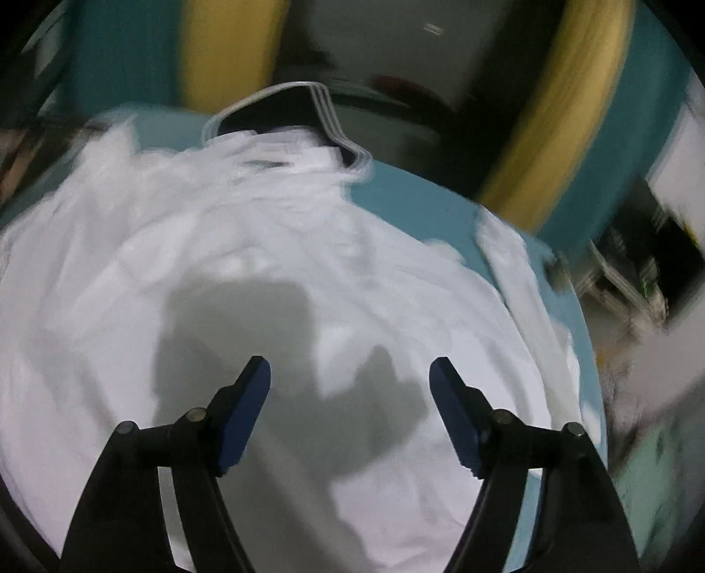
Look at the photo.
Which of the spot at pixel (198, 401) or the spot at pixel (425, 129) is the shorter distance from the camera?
spot at pixel (198, 401)
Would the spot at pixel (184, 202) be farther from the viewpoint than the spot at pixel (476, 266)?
no
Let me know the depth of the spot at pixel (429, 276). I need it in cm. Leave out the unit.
22.6
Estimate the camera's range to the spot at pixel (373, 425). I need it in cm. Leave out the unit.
12.8
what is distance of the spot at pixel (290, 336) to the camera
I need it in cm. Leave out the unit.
15.4
